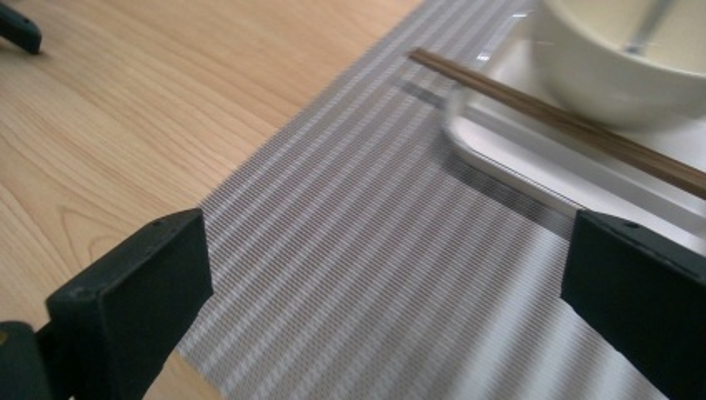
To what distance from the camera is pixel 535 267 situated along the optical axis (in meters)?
0.175

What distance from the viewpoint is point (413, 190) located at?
0.646 feet

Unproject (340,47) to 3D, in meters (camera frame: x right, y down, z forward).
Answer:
(-0.008, -0.109, 0.259)

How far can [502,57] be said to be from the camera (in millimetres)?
247

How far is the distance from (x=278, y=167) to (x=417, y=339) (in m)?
0.116

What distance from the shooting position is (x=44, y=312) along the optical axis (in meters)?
0.163

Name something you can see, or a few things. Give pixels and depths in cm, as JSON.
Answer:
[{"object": "bowl", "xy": [618, 69], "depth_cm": 16.0}, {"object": "chopsticks", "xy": [568, 125], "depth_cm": 19.4}, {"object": "placemat", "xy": [375, 250], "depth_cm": 17.9}, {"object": "plate", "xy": [535, 167], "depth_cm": 20.3}]

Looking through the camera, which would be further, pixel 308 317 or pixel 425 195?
pixel 425 195

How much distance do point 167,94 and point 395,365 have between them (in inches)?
8.40

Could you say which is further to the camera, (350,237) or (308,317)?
(350,237)

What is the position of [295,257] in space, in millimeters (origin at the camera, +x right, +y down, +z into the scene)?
(-28, 28, 178)

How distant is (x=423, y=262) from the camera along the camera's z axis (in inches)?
6.94

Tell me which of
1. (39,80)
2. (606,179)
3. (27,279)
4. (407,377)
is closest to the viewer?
(407,377)

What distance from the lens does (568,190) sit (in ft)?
0.640

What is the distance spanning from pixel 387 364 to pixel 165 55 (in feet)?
0.811

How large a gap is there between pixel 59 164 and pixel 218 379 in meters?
0.158

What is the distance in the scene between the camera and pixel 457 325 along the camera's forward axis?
0.527 feet

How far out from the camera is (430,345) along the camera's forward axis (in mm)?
157
